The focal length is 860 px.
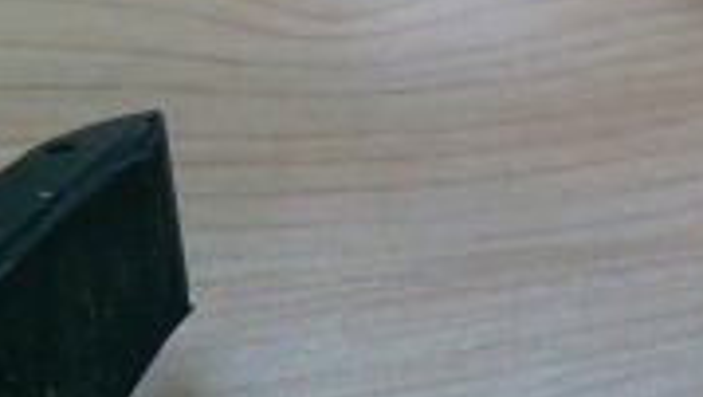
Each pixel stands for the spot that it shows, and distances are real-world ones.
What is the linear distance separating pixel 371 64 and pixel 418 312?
0.04 meters

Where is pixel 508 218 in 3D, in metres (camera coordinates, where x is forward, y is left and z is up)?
(0.129, -0.024, -0.003)

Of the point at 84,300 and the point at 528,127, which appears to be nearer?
the point at 84,300

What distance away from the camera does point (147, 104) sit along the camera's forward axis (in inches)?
5.37

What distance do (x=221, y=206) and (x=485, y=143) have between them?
0.137 feet

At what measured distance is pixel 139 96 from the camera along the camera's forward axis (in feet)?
0.45

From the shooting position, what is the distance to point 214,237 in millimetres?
125

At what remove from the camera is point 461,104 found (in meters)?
0.14

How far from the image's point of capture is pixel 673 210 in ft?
0.43

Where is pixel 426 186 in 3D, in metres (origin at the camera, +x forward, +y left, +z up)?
(0.132, -0.012, 0.002)

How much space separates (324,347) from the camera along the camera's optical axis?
0.12 m

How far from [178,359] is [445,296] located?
0.117ft

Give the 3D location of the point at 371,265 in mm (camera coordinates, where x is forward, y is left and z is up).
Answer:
(124, -3, -9)

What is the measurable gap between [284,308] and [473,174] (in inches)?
1.41

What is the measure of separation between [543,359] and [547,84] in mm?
51

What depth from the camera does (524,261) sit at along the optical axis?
126 millimetres

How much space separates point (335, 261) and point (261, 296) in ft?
0.04

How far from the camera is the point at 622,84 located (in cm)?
14.6

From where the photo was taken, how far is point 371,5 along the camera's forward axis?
15.1 cm

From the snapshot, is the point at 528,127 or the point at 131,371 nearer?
the point at 131,371

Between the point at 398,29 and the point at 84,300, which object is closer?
the point at 84,300
